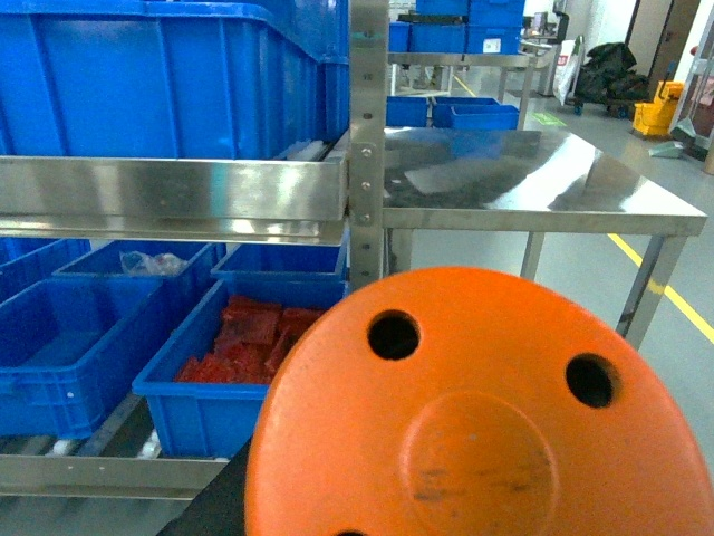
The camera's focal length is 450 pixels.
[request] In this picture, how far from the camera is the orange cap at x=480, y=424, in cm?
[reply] 7.3
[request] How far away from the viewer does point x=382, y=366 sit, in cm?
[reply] 7.9
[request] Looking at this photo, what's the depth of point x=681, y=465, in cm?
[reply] 6.9
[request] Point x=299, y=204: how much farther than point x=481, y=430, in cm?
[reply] 45.1
